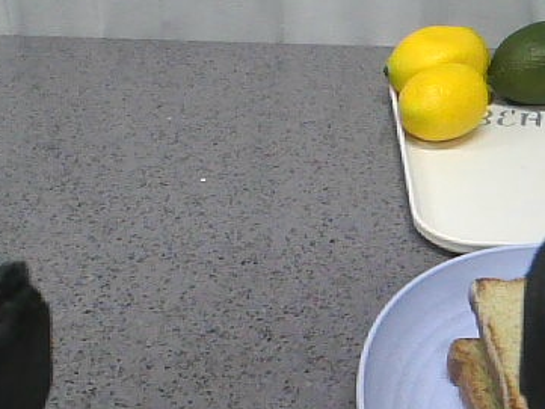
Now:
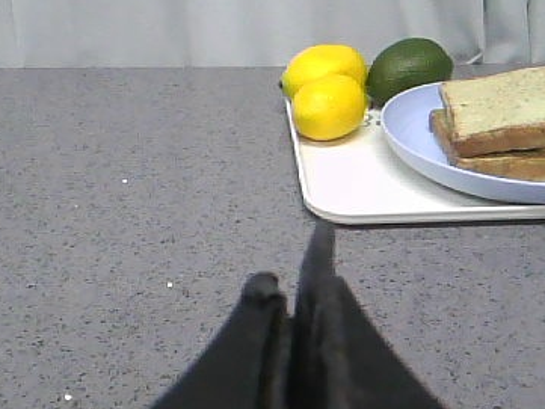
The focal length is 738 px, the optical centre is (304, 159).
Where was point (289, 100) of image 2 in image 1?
[395, 90]
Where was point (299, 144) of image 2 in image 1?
[406, 144]
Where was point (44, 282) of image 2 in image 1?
[103, 307]
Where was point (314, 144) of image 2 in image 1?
[424, 145]
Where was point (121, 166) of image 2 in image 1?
[200, 161]
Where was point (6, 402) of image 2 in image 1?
out of view
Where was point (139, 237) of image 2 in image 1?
[216, 254]
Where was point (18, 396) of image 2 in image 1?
out of view
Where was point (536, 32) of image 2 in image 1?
out of view
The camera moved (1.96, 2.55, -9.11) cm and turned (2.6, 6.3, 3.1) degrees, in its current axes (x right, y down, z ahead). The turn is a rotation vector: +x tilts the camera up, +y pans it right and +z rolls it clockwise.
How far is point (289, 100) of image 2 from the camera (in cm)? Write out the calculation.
Match in image 1: (395, 90)
Lens distortion: small
Corrected for the turn = (395, 90) rotated by (-2.6, -6.3, -3.1) degrees = (310, 121)
Parallax in x = 310 - 289 = 21 px
Pixels from centre = 310 - 304 = 6 px
Depth = (focal length · move right - pixels from centre · move ahead) / parallax = (738 · 1.96 - 6 · (-9.11)) / 21 = (1446.48 - (-54.66)) / 21 = 1501.14 / 21 = 71.5 cm
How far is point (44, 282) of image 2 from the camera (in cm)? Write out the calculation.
Match in image 1: (103, 307)
Lens distortion: small
Corrected for the turn = (103, 307) rotated by (-2.6, -6.3, -3.1) degrees = (20, 362)
Parallax in y = 362 - 282 = 80 px
Pixels from centre = 362 - 159 = 203 px
Depth = (focal length · move down - pixels from centre · move ahead) / parallax = (738 · 2.55 - 203 · (-9.11)) / 80 = (1881.9 - (-1849.33)) / 80 = 3731.23 / 80 = 46.6 cm
